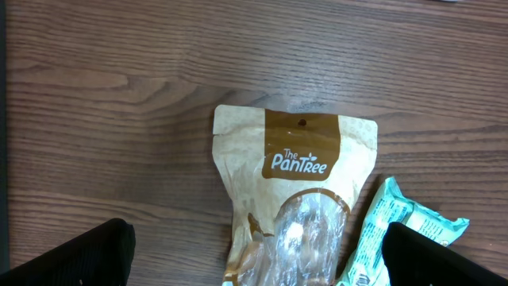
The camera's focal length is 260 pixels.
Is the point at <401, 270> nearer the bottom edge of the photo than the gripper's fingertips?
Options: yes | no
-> yes
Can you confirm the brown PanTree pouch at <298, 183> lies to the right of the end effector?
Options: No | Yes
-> Yes
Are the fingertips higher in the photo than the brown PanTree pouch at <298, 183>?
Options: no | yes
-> no
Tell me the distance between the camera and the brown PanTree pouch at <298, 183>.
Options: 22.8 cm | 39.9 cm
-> 22.8 cm
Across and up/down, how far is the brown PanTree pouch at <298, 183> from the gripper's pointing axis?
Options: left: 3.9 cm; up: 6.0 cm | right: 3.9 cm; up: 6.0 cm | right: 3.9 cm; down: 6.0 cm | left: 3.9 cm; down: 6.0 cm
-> right: 3.9 cm; down: 6.0 cm
